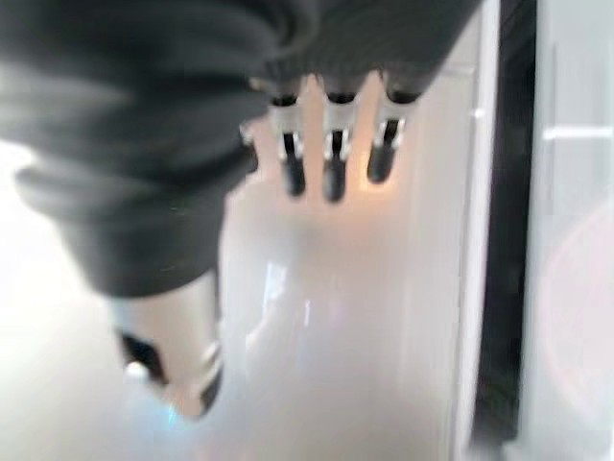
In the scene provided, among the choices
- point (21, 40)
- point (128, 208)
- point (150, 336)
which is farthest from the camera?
point (150, 336)

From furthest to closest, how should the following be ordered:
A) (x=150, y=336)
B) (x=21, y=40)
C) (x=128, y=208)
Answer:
(x=150, y=336), (x=128, y=208), (x=21, y=40)

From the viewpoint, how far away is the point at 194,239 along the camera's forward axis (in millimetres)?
69

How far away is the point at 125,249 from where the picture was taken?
2.51 inches

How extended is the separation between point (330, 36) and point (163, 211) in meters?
0.047

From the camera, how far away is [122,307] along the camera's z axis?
75 millimetres

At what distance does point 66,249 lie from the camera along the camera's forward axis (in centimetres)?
6.7

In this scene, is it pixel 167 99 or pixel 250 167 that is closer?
pixel 167 99

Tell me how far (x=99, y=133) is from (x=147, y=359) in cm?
6.7

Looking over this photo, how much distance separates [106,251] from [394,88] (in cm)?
9.2

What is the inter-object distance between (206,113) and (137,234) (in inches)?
1.12

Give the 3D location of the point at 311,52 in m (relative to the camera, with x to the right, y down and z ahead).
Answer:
(0.004, -0.039, 0.062)

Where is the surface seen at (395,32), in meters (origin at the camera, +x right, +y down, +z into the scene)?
(0.021, -0.043, 0.061)

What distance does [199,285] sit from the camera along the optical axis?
78mm

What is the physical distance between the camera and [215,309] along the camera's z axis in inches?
3.46

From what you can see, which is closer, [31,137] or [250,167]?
[31,137]

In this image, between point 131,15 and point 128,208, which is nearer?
point 131,15

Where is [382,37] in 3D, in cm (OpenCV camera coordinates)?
(1.8, -4.2, 6.2)

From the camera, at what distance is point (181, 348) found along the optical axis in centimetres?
8.8

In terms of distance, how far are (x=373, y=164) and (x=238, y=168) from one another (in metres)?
0.120

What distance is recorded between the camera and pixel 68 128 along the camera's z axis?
0.153 feet

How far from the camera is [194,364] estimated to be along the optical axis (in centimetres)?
9.3
